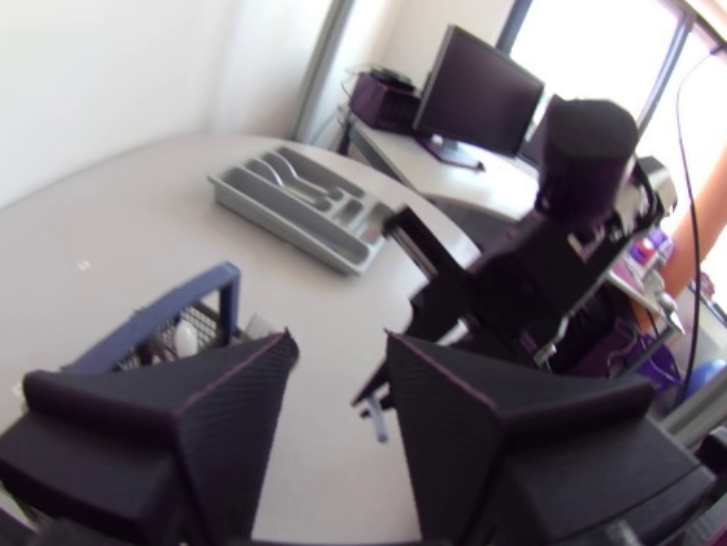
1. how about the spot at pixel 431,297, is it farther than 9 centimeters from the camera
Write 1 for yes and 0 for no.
1
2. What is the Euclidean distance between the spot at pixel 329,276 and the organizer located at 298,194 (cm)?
roughly 23.4 centimeters
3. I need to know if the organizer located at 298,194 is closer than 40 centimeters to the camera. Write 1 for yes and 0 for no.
0
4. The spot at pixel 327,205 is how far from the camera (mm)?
roughly 730 millimeters
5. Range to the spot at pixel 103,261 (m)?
roughly 0.446 meters
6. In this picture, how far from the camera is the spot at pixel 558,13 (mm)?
roughly 1505 millimeters
